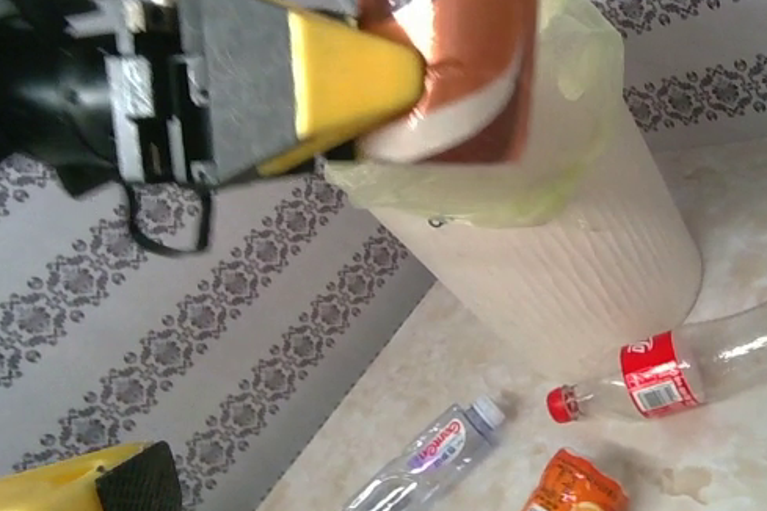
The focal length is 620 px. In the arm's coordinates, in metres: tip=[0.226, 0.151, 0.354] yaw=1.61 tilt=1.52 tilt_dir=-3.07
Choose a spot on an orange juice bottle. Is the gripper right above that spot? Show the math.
Orange juice bottle: at (576, 507)
Spot straight below the gripper: below the image
Error right in the image ~ -0.110 m
Error up in the image ~ 0.219 m
Image right, in the arm's axes = (cos(yaw), sin(yaw)) = (cos(1.61), sin(1.61)) = (-0.039, 0.999)
Image up, in the arm's axes = (-sin(yaw), cos(yaw)) = (-0.999, -0.039)
Move = error right * image right + error up * image up = -0.110 * (-0.039, 0.999) + 0.219 * (-0.999, -0.039) = (-0.214, -0.118) m
Goal = tip + move = (0.226, 0.151) + (-0.214, -0.118) = (0.012, 0.033) m
Distance to move = sqrt((-0.214)**2 + (-0.118)**2) = 0.244 m
Lined up (within 0.02 m)? 0.244 >= 0.02, so no
